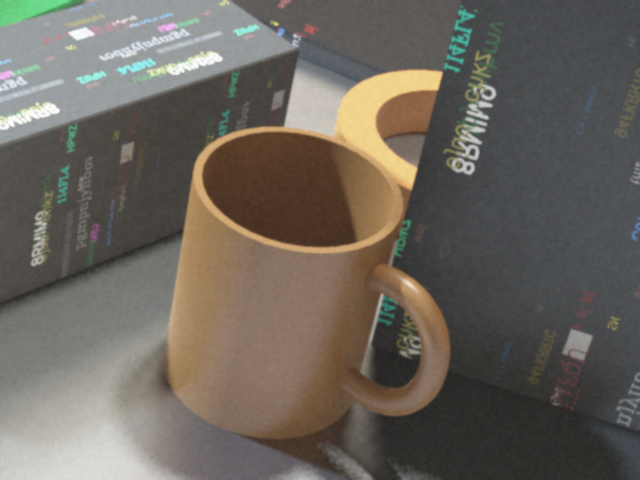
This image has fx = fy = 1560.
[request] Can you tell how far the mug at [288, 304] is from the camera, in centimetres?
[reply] Roughly 53.4cm
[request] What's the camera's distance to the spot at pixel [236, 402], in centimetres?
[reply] Roughly 56.3cm
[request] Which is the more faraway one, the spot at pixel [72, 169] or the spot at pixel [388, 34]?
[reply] The spot at pixel [388, 34]
